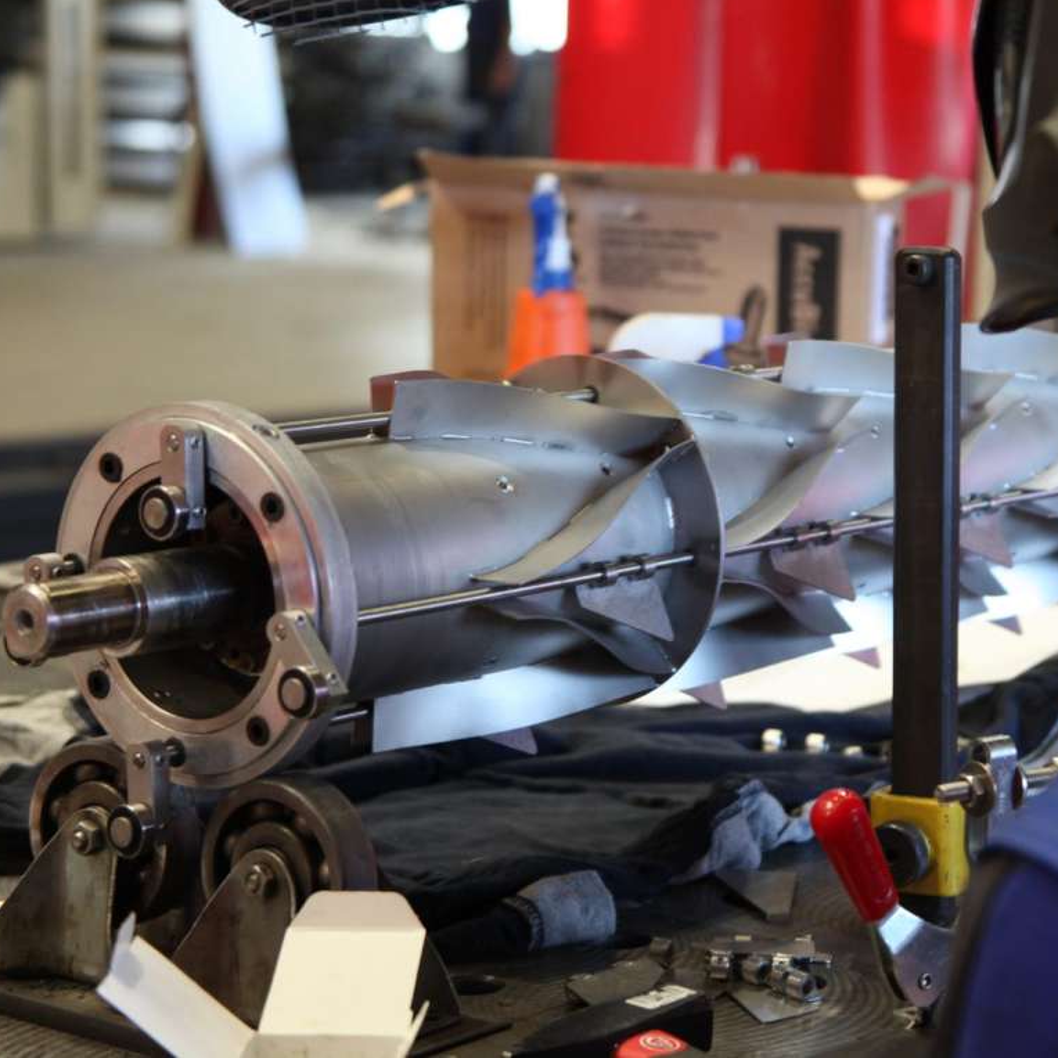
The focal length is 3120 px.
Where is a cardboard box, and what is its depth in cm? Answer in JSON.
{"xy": [666, 248], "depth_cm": 275.6}
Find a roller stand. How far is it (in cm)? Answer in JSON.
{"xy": [182, 880], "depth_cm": 153.2}
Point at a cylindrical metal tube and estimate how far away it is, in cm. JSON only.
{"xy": [132, 603], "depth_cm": 146.2}
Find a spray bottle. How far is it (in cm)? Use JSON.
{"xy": [549, 288], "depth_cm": 264.8}
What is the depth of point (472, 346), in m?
2.855
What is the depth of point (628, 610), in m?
1.596
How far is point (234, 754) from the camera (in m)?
1.479
